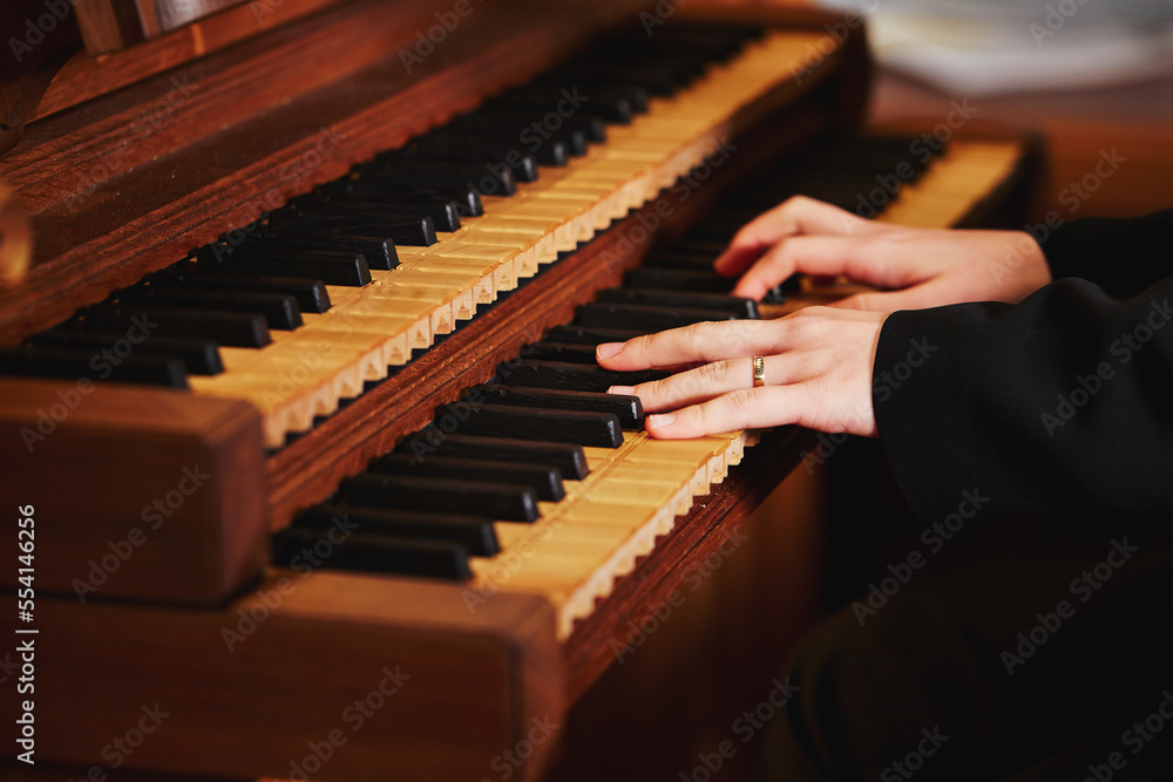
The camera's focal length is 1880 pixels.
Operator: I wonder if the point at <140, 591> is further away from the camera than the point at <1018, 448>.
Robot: No
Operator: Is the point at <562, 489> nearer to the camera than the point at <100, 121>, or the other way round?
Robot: the point at <562, 489>
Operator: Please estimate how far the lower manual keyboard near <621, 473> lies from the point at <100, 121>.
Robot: Around 17.7in, point to point.
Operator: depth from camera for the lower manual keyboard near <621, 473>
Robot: 44.1in or so.
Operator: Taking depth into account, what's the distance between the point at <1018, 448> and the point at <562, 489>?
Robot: It's about 11.3in.
